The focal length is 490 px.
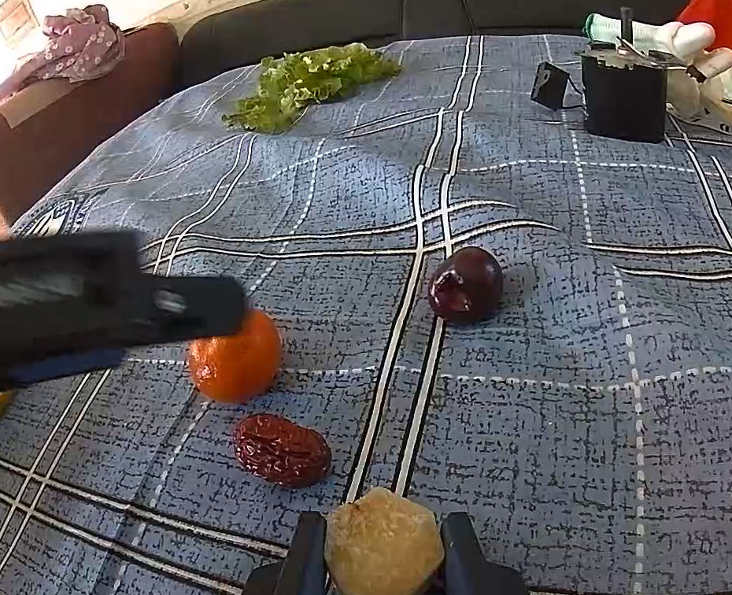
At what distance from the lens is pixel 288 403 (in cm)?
16.8

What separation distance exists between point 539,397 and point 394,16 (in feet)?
4.690

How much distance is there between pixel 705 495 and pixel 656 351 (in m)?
0.047

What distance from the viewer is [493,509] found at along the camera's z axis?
0.120 meters

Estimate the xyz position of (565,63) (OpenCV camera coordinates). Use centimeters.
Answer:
(18.6, -23.7, 40.3)

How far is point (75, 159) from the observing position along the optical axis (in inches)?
50.87

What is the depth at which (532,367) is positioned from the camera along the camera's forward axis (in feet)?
0.503

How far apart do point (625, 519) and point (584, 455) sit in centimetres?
2.3

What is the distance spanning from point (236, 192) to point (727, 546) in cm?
31.9

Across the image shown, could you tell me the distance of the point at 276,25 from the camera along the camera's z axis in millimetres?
1387

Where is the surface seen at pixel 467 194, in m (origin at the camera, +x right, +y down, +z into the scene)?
(0.045, -0.047, 0.211)

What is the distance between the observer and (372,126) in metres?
0.346

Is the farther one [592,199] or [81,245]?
[592,199]

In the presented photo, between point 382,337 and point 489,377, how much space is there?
0.043 meters

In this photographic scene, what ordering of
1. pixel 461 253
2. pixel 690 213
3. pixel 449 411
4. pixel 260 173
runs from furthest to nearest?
pixel 260 173 > pixel 690 213 > pixel 461 253 > pixel 449 411

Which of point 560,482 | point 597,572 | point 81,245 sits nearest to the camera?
point 81,245

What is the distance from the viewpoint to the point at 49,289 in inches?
2.82

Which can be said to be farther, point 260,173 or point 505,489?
point 260,173

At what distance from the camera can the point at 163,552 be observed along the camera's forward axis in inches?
5.18

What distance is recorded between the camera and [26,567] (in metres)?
0.135

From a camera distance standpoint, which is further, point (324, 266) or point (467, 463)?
point (324, 266)

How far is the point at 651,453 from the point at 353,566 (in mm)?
92

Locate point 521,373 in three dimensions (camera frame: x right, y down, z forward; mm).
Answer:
(51, 24, 152)
